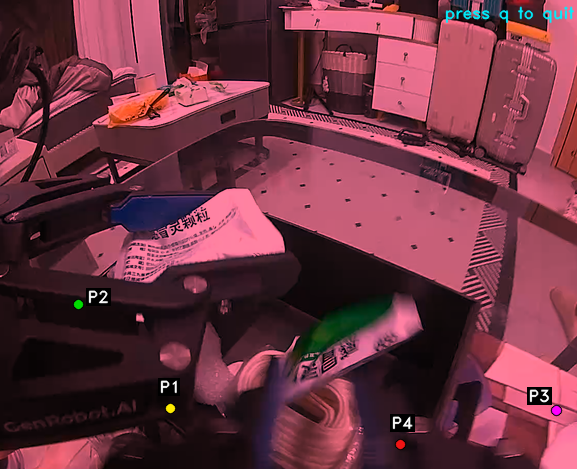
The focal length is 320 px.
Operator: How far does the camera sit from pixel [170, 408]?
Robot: 62 millimetres
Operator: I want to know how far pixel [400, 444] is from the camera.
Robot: 67 millimetres
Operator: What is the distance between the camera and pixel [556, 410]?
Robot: 135 millimetres
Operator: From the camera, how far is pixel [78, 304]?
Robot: 66 millimetres
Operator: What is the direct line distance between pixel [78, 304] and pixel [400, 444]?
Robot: 92 millimetres
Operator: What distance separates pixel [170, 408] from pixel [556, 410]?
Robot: 240 millimetres
